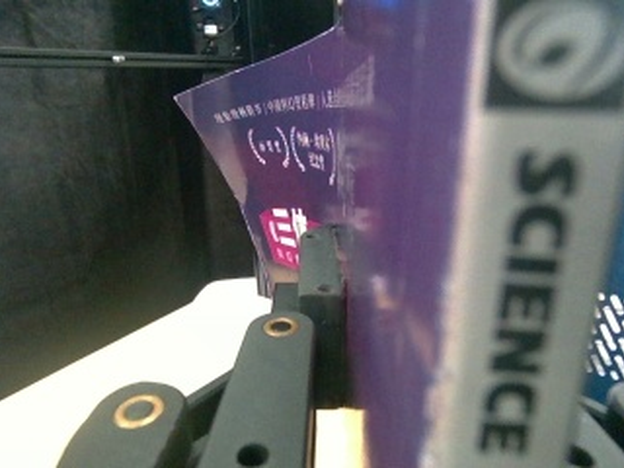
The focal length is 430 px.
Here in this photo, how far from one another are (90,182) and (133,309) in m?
0.437

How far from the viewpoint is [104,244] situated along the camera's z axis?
4.215ft

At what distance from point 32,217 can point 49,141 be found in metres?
0.206

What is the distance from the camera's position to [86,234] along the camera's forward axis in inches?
48.76

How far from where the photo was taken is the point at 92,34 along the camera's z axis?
45.12 inches

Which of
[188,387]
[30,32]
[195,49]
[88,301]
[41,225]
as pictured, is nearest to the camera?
[188,387]

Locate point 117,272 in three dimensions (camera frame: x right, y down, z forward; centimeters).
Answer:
(-60.8, 11.9, 133.5)

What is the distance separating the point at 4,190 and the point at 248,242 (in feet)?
2.925

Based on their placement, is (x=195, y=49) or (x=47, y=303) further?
(x=195, y=49)

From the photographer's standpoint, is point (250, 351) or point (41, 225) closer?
point (250, 351)

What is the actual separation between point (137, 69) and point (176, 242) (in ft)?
1.885

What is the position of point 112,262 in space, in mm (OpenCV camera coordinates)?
(-616, 87, 1313)

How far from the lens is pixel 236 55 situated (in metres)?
1.478

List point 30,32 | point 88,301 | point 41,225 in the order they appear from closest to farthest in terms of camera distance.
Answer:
1. point 30,32
2. point 41,225
3. point 88,301

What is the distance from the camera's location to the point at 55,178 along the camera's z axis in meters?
1.145

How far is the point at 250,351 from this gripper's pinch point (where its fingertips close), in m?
0.048

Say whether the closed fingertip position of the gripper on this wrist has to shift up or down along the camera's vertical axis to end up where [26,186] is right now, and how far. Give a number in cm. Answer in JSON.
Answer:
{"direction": "up", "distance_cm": 13.0}

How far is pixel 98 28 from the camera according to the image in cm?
115.6

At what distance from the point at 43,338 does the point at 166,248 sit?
0.445 m

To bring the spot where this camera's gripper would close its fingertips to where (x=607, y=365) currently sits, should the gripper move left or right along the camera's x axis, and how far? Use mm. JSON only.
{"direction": "right", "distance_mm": 268}

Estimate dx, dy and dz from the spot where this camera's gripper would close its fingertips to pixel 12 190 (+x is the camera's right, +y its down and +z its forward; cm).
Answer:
(-76.8, -11.8, 96.4)

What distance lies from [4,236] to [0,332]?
256 millimetres

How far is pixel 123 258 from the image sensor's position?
1342mm

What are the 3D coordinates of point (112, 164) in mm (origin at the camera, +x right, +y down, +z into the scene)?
(-592, -206, 1260)

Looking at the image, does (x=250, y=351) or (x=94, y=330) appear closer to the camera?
(x=250, y=351)

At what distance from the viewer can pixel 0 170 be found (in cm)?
105.0

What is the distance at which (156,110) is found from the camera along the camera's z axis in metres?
1.348
